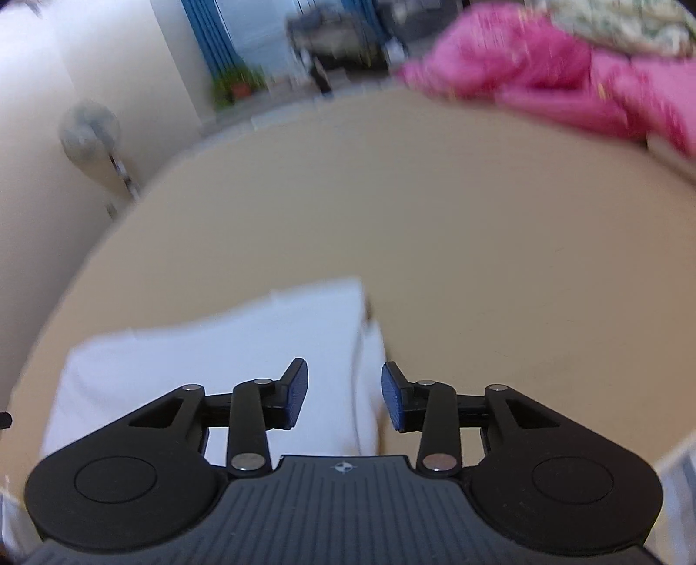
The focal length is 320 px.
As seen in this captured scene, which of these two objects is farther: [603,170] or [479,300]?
[603,170]

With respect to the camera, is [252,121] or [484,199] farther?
[252,121]

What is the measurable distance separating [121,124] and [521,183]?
7.890 feet

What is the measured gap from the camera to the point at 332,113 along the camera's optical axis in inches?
42.36

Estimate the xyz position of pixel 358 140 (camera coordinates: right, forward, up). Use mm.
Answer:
(20, 756, 386)

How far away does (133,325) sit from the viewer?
45.5cm

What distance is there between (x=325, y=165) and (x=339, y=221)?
0.842ft

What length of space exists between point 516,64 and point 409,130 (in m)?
0.369

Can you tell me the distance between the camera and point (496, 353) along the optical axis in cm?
26.6

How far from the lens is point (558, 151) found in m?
0.505

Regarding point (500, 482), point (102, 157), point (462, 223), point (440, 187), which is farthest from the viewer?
point (102, 157)

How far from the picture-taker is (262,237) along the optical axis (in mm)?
524

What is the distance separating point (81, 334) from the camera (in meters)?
0.500

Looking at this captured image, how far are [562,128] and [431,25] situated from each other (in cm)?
155.0

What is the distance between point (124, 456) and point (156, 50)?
240.3 centimetres

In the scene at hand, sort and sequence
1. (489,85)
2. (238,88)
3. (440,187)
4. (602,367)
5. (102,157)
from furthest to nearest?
(238,88) > (102,157) > (489,85) > (440,187) > (602,367)

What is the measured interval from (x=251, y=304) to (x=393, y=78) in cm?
182.5

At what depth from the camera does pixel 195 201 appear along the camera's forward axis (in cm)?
78.6

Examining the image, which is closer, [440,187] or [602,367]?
[602,367]

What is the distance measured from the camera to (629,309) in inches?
9.60

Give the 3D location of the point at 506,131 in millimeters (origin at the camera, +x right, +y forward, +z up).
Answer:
(354, 614, 370)

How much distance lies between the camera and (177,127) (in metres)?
1.761

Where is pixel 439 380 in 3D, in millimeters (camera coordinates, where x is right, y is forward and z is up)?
(76, 265, -74)
